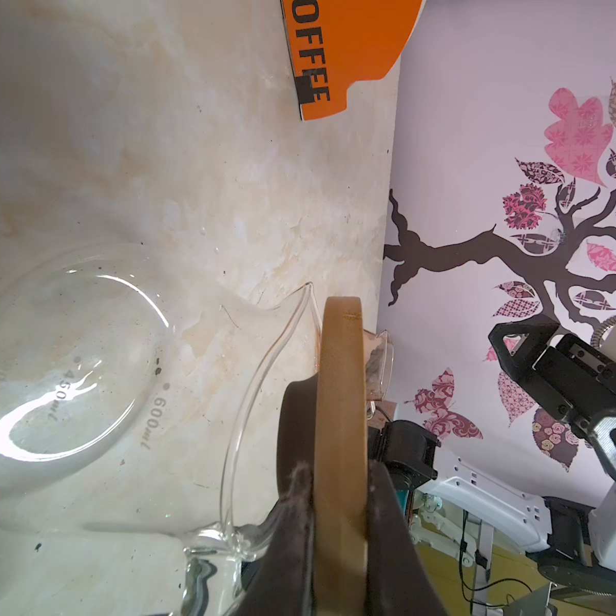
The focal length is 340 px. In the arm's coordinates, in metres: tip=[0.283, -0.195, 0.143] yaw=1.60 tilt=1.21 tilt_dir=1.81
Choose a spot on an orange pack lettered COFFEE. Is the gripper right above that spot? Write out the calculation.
Orange pack lettered COFFEE: at (348, 37)
Spot straight below the gripper: (22, 394)
Offset right in the image ≈ 0.223 m
Offset up in the image ≈ 0.184 m
Image right, in the arm's axes = (cos(yaw), sin(yaw)) = (cos(1.60), sin(1.60)) = (-0.029, 1.000)
Image up, in the arm's axes = (-sin(yaw), cos(yaw)) = (-1.000, -0.029)
Move = offset right × image right + offset up × image up = 0.223 × (-0.029, 1.000) + 0.184 × (-1.000, -0.029) = (-0.190, 0.218) m
New position = tip + move = (0.283, -0.195) + (-0.190, 0.218) = (0.093, 0.023) m
Distance to move = √((-0.190)² + 0.218²) = 0.289 m
Lined up (within 0.02 m)? 0.289 ≥ 0.02, so no
